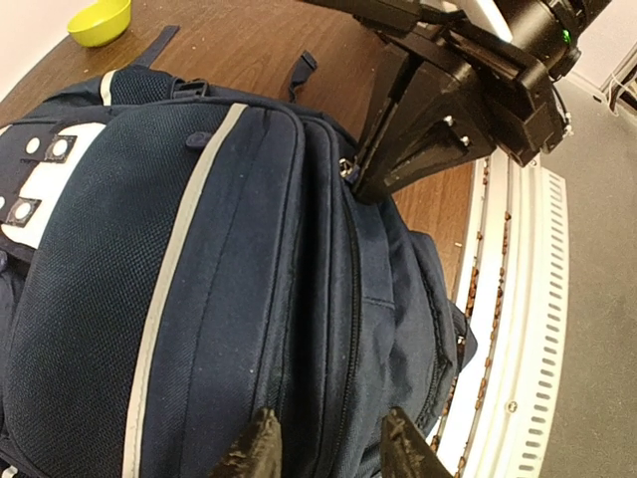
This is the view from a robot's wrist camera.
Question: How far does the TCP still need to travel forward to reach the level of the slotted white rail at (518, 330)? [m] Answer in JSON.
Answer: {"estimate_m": 0.15}

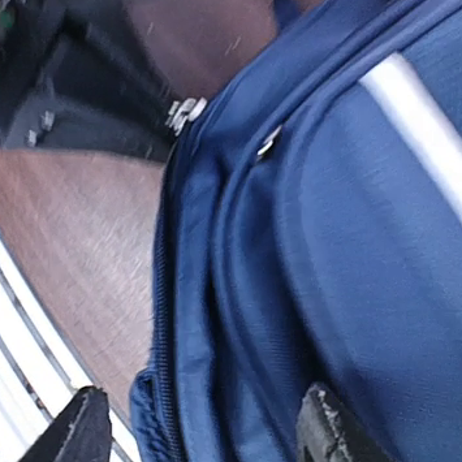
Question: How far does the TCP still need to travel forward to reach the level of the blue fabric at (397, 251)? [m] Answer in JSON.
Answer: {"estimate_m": 0.03}

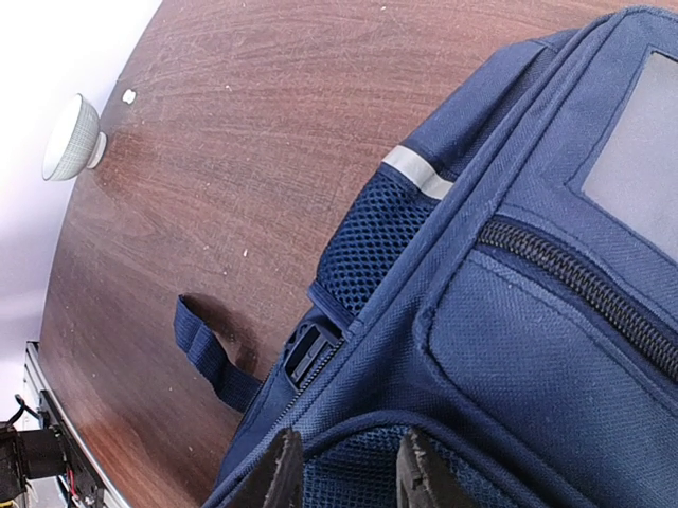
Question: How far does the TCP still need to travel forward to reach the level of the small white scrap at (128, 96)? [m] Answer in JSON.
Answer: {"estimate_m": 0.34}

